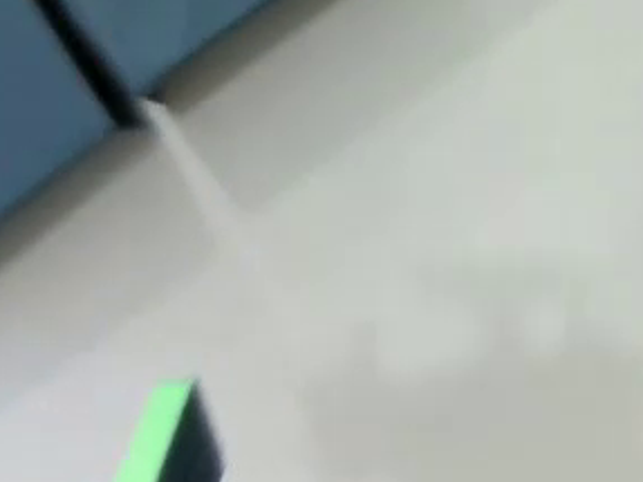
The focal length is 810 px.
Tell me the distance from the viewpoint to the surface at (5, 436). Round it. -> About 45 centimetres from the camera.
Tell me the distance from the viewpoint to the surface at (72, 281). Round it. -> About 44 centimetres from the camera.
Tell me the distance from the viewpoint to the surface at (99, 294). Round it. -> About 44 centimetres from the camera.
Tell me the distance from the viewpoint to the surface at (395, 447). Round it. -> About 40 centimetres from the camera.
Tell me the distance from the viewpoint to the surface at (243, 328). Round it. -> About 42 centimetres from the camera.
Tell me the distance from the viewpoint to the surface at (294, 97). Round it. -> About 42 centimetres from the camera.
